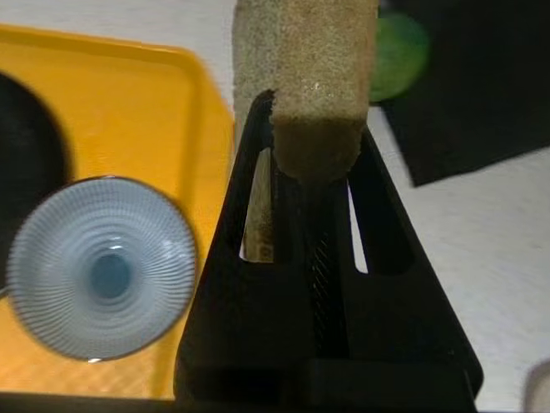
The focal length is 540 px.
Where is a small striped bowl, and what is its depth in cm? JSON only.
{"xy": [101, 261], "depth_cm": 39.0}
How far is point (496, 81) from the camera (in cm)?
50.8
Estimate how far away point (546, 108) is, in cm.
50.5
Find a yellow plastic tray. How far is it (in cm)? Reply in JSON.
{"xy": [131, 97], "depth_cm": 45.5}
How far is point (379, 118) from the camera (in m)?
0.478
